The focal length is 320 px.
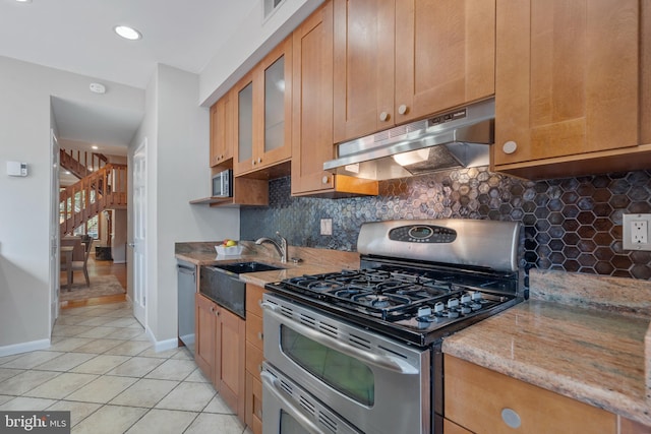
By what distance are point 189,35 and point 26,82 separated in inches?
69.1

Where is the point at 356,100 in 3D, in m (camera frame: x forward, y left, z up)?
(1.51, -0.15, 0.56)

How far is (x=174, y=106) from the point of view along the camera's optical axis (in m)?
3.02

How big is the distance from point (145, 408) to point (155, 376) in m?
0.44

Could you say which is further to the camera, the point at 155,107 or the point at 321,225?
the point at 155,107

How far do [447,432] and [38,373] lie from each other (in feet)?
10.3

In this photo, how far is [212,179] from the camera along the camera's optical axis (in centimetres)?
309

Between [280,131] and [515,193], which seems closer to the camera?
[515,193]

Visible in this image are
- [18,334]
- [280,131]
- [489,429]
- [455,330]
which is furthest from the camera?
[18,334]

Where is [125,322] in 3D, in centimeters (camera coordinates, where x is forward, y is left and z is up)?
(371, 235, -124)

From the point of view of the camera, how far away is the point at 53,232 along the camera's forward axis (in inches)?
130

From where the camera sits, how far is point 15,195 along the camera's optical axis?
2.89m

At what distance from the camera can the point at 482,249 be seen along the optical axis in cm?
126

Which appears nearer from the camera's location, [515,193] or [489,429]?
[489,429]

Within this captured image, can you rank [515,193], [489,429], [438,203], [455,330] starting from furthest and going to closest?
[438,203] > [515,193] > [455,330] > [489,429]

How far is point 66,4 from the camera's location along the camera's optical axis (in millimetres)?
2156

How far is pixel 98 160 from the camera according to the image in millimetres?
9023

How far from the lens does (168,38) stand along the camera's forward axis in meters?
2.55

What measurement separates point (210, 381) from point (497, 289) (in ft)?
6.92

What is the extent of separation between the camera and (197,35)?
2.52 m

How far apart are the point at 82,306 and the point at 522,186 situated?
5419 mm

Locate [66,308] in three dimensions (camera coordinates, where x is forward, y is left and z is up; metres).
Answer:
(4.30, 3.53, -1.25)

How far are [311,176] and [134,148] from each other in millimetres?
3615
